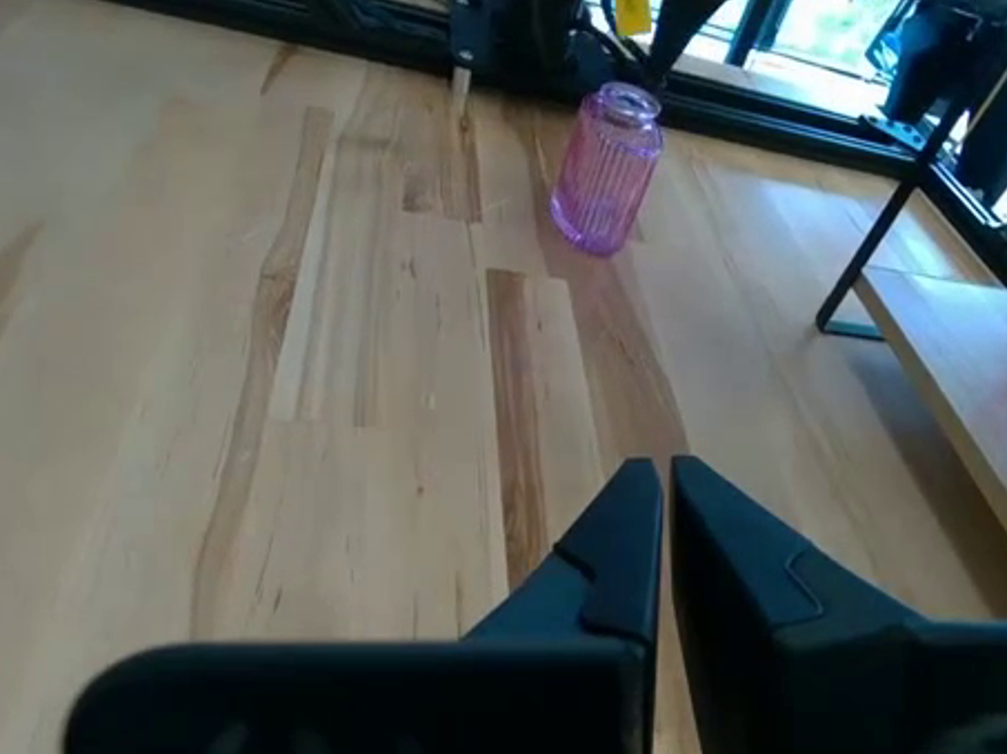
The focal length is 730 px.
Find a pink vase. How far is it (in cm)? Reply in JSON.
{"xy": [616, 143], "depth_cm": 38.0}
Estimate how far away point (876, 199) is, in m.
0.603
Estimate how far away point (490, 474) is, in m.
0.284
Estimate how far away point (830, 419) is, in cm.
37.3
